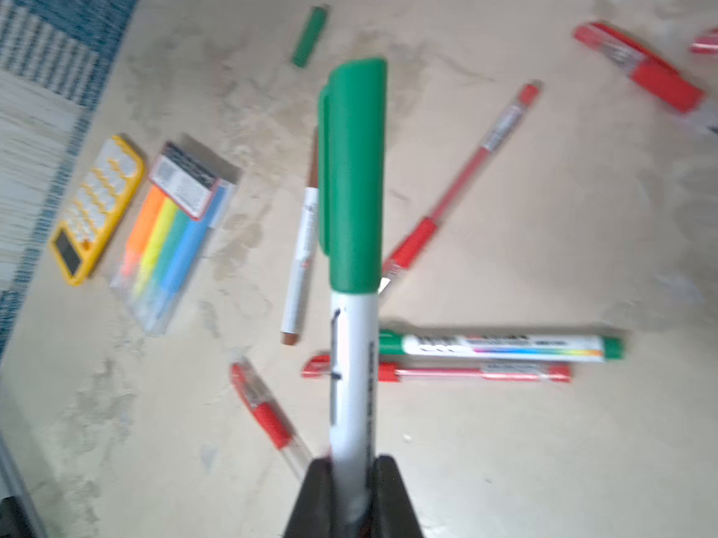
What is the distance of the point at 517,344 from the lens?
8.08 inches

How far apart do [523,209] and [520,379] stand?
81 mm

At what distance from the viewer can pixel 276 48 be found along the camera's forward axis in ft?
1.12

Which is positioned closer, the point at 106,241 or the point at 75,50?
the point at 106,241

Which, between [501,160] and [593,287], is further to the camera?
[501,160]

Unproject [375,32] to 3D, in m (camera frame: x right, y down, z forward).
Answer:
(0.012, -0.159, 0.291)

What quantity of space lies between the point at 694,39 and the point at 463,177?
11.8cm

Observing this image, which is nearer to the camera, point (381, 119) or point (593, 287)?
point (381, 119)

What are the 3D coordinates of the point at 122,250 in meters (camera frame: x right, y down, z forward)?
(-0.235, -0.018, 0.408)

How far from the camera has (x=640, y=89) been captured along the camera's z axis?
0.20 meters

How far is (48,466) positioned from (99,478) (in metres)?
0.09

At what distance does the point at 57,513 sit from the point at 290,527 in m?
0.45

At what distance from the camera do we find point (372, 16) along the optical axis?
294 millimetres

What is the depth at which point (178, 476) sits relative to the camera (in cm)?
31.9

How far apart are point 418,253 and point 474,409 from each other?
0.08 m

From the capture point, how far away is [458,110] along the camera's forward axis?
24.8 cm

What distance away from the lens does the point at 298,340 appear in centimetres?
28.2

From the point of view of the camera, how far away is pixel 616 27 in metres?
0.21

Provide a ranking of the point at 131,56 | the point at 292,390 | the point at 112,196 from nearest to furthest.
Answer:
the point at 292,390 → the point at 112,196 → the point at 131,56

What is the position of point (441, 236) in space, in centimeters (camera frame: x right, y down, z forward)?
(4.8, -1.8, 24.1)

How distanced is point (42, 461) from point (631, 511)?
1.657ft

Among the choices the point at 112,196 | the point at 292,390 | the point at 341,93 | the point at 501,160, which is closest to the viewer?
the point at 341,93

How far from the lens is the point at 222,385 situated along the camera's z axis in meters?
0.31
